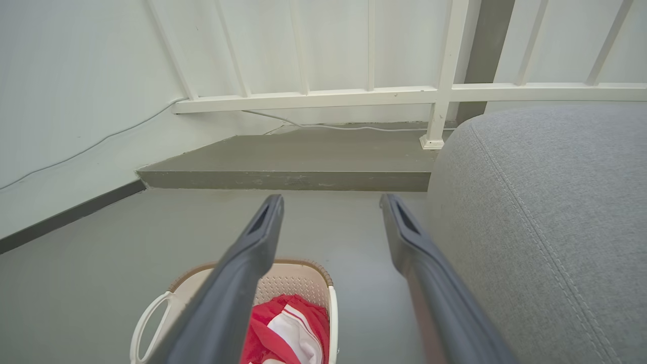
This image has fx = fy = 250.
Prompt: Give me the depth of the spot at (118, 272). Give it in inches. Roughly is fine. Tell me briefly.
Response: 24 inches from the camera.

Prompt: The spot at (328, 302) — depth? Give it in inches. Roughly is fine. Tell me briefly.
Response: Roughly 16 inches from the viewpoint.

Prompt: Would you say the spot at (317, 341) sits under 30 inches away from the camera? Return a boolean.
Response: True

